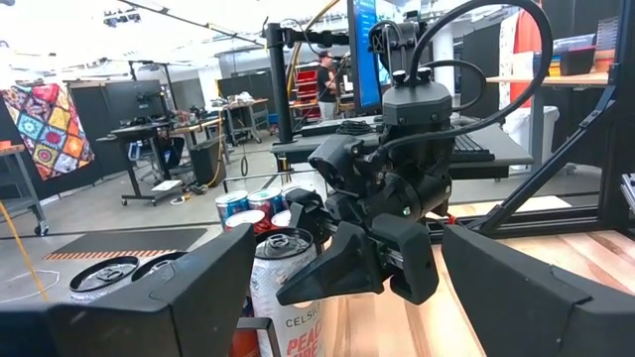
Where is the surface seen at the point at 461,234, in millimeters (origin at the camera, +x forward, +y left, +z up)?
(95, -42, -16)

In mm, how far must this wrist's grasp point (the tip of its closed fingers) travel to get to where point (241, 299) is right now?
40

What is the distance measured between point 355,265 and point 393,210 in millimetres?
64

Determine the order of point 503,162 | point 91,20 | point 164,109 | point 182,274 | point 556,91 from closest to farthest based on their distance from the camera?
point 182,274 < point 503,162 < point 556,91 < point 164,109 < point 91,20

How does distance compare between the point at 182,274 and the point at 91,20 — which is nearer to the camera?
the point at 182,274

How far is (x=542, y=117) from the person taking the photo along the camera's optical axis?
304.2 cm

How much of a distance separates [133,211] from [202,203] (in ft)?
2.859

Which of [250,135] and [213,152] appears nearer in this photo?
[213,152]

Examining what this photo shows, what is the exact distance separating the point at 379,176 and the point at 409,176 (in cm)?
5.0

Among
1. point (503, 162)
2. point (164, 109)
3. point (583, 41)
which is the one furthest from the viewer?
point (164, 109)

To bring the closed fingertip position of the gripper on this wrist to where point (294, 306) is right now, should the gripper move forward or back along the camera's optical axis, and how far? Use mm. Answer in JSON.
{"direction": "forward", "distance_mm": 138}

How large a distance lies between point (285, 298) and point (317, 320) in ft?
0.159

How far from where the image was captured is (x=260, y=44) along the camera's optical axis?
5.596 metres

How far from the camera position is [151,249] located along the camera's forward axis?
110.46 inches

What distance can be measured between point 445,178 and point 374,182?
3.66 inches

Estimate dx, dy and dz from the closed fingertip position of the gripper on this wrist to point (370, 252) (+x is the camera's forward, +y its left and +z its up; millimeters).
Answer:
(128, -27, -33)

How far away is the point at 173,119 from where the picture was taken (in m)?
4.180

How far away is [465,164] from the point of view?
0.891m

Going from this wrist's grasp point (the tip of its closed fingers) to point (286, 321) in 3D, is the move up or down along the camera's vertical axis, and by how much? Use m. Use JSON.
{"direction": "down", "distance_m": 0.090}

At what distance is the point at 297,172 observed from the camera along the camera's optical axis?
1185 mm

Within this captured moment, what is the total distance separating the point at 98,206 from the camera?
4.214 metres

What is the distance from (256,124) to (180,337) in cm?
647.9

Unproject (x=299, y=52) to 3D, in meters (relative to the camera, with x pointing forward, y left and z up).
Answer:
(1.136, 0.075, 0.458)

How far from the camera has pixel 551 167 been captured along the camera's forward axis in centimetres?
56.5

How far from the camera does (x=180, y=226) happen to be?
3.208m

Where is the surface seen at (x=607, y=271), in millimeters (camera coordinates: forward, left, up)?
(484, -437, -137)

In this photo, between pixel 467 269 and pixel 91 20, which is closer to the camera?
pixel 467 269
